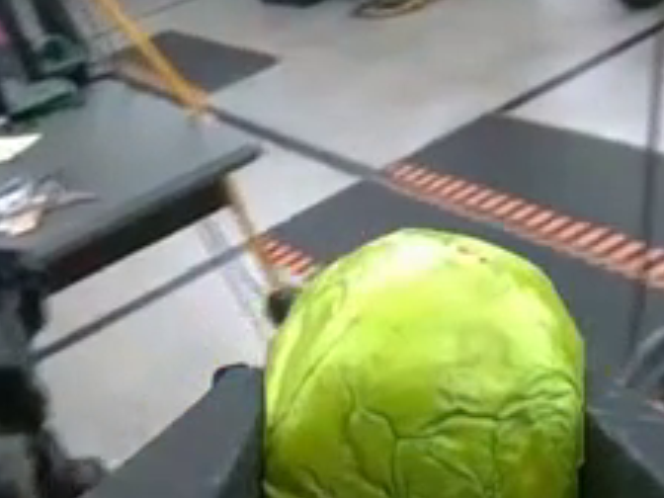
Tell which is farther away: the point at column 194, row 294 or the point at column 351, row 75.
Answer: The point at column 351, row 75 is deeper.
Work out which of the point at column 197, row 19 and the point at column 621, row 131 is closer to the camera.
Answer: The point at column 621, row 131 sits closer.
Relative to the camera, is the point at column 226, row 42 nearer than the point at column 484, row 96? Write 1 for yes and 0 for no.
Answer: 0
